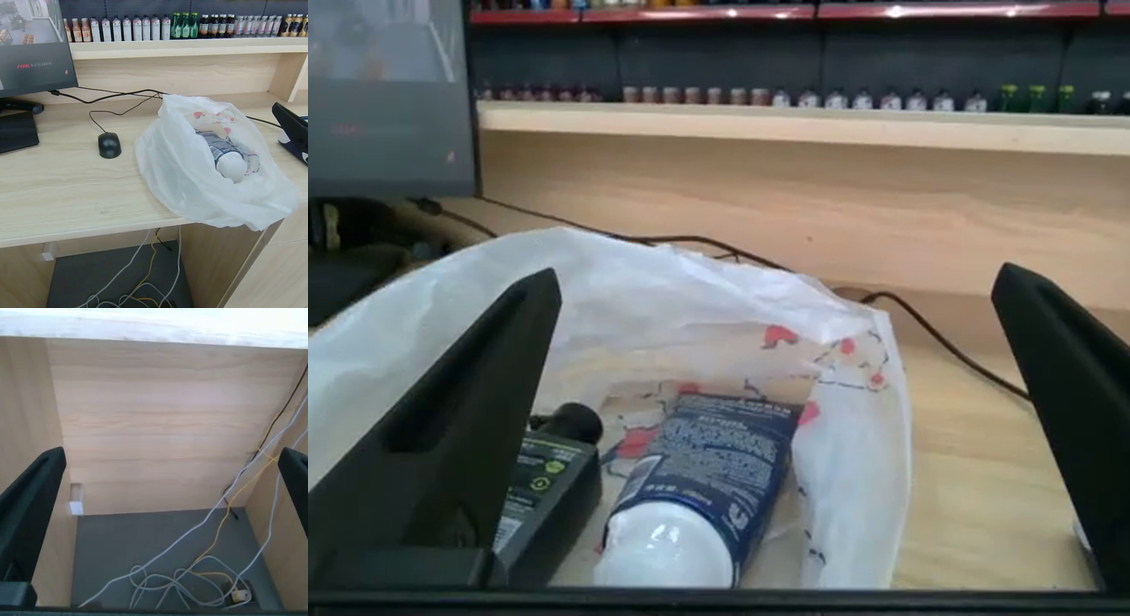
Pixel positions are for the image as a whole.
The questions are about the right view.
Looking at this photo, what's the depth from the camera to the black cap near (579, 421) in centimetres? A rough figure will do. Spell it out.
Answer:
thirty-two centimetres
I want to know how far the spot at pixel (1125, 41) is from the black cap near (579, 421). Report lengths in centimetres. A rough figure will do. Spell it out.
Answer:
two hundred three centimetres
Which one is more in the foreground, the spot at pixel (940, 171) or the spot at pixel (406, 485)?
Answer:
the spot at pixel (406, 485)
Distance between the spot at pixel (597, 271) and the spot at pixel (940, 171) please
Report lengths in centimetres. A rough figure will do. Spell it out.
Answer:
thirty-five centimetres
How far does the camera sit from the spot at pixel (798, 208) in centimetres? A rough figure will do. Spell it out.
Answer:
fifty-seven centimetres
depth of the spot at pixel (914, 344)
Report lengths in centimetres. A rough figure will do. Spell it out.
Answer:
forty-six centimetres
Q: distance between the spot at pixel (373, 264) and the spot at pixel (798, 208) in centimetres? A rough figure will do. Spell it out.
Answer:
forty-five centimetres
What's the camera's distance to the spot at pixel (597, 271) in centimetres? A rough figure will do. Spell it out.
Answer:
thirty-four centimetres
